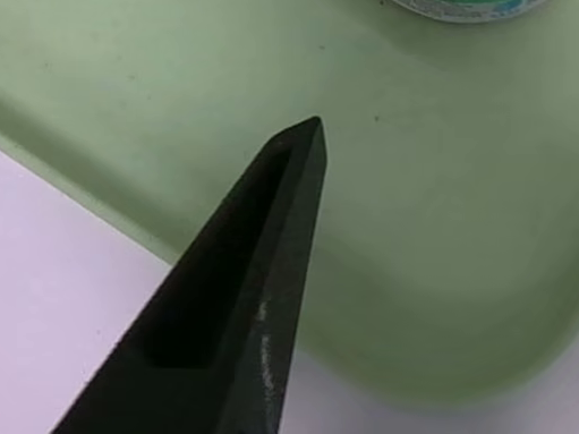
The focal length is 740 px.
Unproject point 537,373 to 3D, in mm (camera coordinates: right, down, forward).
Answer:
(54, 34, 155)

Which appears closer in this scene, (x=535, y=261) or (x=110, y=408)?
(x=110, y=408)

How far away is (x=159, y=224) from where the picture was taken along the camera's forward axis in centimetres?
17.2

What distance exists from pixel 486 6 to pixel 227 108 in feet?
0.210

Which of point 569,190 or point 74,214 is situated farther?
point 74,214

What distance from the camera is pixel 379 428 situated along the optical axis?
0.530 feet

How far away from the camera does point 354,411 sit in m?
0.163

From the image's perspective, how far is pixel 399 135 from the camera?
0.166 meters

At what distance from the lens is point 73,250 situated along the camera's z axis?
0.179m

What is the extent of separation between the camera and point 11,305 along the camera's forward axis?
0.589 ft

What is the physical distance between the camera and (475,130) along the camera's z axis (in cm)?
16.3

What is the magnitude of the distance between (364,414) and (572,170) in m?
0.071

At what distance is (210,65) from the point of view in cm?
17.5

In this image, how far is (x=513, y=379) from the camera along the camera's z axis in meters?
0.156

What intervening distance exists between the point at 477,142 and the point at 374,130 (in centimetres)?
2.4

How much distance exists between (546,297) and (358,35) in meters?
0.074

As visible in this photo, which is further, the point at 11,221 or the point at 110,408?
the point at 11,221

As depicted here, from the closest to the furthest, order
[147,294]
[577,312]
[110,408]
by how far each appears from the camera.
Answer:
[110,408] < [577,312] < [147,294]

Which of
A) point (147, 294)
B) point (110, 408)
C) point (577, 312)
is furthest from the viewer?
point (147, 294)

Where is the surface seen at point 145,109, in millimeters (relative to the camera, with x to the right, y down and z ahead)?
(-31, -24, 176)

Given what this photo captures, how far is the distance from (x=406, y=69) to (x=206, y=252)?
0.268ft

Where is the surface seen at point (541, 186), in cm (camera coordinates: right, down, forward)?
(5.7, -0.7, 16.0)

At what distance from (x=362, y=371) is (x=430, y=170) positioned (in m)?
0.047
